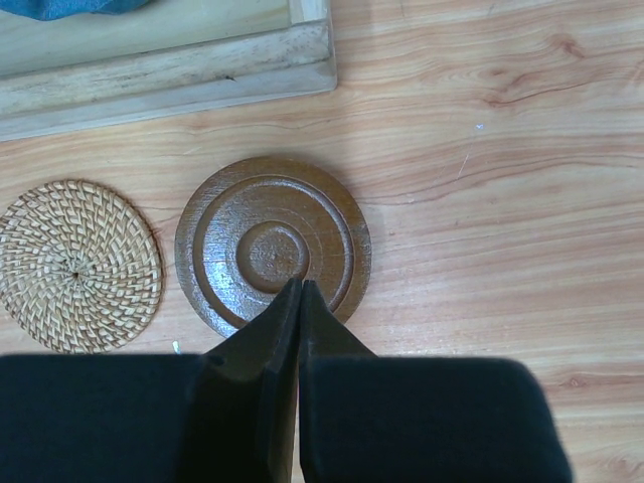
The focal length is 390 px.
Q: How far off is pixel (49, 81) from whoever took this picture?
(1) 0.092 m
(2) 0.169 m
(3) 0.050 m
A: (2)
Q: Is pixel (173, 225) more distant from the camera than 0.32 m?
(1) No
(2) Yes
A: (1)
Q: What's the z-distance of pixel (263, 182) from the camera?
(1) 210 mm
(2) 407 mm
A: (1)
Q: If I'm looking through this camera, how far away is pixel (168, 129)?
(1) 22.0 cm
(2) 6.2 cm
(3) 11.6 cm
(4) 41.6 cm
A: (1)
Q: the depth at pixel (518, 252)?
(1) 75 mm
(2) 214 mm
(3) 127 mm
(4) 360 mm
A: (2)
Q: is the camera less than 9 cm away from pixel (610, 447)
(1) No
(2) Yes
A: (1)
